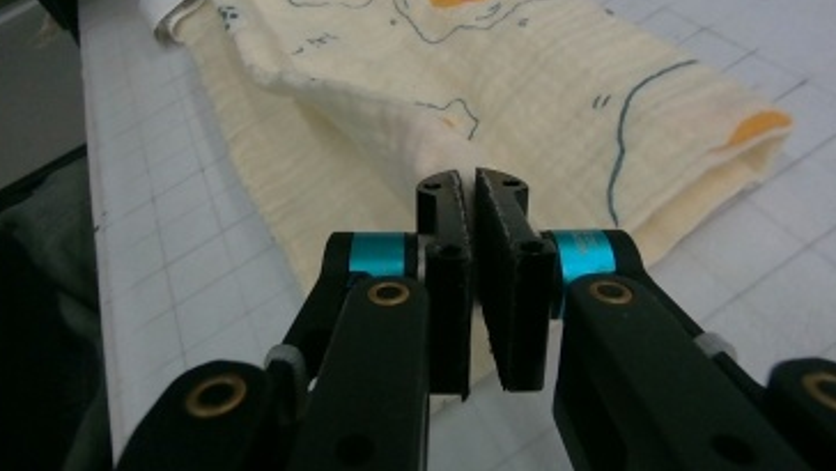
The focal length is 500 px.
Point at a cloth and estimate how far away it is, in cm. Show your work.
Pixel: (403, 60)
Edge pixels: (214, 104), (770, 104)
Size in pixels = 770 - 214 = 556 px
Physical size: about 21.4 cm
Depth = focal length * physical size / size in pixels = 500 * 21.4 / 556 = 19.2 cm
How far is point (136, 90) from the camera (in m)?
0.26
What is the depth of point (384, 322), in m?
0.06
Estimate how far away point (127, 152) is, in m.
0.23
